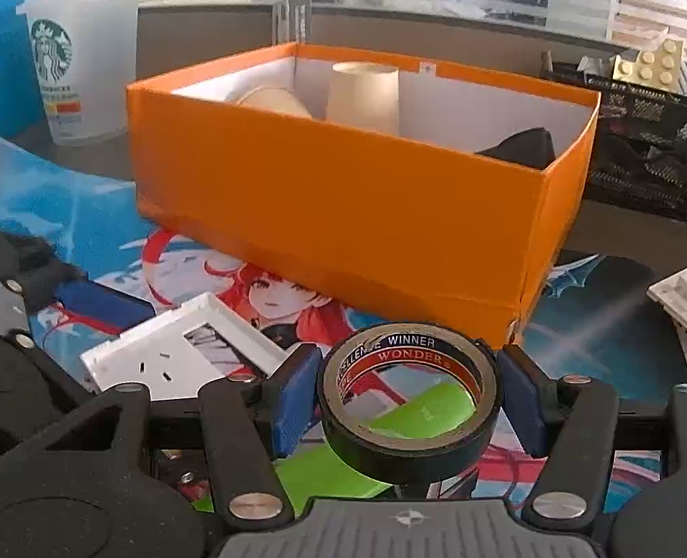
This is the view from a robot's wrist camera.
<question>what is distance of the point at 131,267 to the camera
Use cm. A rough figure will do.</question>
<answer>32 cm.</answer>
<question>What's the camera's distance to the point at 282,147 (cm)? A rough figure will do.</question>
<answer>25 cm.</answer>
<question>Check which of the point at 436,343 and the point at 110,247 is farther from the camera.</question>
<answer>The point at 110,247.</answer>
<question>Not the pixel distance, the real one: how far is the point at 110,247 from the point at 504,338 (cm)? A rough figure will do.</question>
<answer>26 cm.</answer>
